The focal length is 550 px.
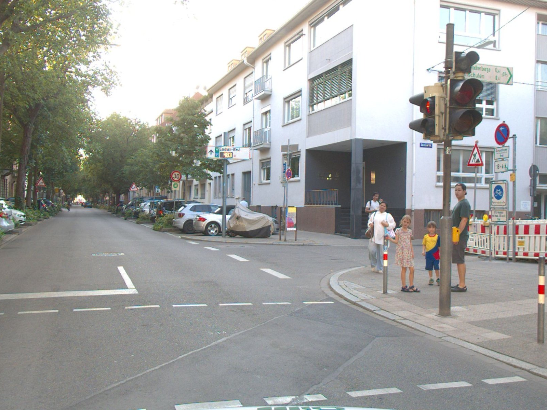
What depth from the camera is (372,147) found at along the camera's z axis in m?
26.9

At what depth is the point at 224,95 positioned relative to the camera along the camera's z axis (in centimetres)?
4455

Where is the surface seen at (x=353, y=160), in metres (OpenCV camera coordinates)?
(3.38, -1.82, 23.35)

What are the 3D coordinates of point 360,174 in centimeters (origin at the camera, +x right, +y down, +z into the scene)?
(452, -152, 2861)

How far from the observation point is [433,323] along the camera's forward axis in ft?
24.0

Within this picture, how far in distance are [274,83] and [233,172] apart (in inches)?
405

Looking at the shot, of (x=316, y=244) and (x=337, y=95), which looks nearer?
(x=316, y=244)

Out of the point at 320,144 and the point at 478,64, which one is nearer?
the point at 478,64

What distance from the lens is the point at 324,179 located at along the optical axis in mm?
28549

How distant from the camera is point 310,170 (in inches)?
1114

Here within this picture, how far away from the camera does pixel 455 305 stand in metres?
8.37

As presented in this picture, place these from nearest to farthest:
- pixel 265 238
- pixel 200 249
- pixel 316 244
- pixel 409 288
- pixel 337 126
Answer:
pixel 409 288
pixel 200 249
pixel 316 244
pixel 265 238
pixel 337 126

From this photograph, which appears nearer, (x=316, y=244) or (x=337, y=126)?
(x=316, y=244)

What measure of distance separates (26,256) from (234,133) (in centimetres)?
2829

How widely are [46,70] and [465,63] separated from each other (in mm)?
19798

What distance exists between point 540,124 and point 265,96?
613 inches

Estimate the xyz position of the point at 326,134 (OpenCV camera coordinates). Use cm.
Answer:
(250, -316, 2604)

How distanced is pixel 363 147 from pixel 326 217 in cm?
393

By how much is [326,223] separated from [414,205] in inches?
166

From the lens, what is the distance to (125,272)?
441 inches

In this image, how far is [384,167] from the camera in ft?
84.7

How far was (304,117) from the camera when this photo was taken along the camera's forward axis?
28.6 metres

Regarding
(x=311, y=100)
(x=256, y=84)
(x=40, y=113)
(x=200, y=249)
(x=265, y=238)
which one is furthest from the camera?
(x=256, y=84)
